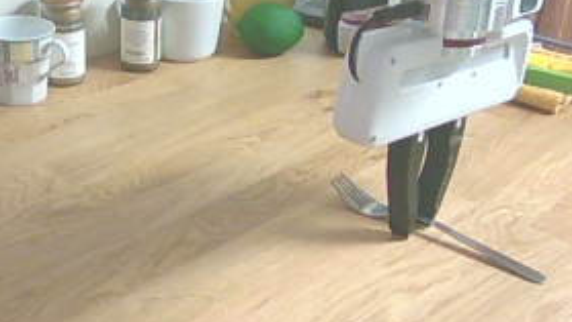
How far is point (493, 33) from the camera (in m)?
0.608
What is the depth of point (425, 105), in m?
0.588
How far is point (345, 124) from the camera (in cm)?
56.6
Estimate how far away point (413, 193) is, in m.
0.629
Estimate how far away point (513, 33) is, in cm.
63.5
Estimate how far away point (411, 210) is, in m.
0.635
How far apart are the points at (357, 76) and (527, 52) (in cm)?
18.8
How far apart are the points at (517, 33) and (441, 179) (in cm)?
13.1
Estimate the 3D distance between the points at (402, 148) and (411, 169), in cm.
1.8
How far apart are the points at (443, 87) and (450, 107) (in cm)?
2.2
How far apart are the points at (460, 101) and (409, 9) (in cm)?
10.1
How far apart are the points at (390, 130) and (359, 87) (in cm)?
4.4
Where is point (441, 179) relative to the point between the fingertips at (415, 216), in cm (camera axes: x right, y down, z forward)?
1.9, -3.1, -0.9
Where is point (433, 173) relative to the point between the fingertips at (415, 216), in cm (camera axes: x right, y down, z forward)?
1.4, -3.6, -0.4
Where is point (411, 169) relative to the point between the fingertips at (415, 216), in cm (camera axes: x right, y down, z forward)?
-1.6, -4.2, -4.6
